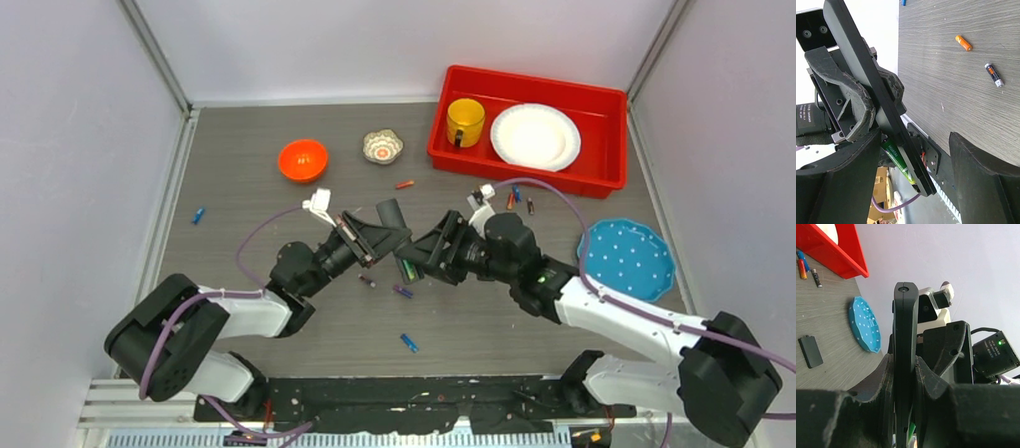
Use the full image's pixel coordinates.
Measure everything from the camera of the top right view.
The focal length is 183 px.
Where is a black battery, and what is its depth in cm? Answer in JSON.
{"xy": [994, 74], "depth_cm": 26.5}
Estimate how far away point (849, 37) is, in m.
0.11
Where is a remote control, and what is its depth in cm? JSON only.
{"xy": [855, 46], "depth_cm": 11.1}
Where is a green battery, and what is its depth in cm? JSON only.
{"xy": [895, 156], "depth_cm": 14.2}
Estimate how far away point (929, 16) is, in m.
0.43
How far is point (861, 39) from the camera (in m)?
0.11
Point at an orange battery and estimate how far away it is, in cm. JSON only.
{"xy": [964, 42], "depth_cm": 31.7}
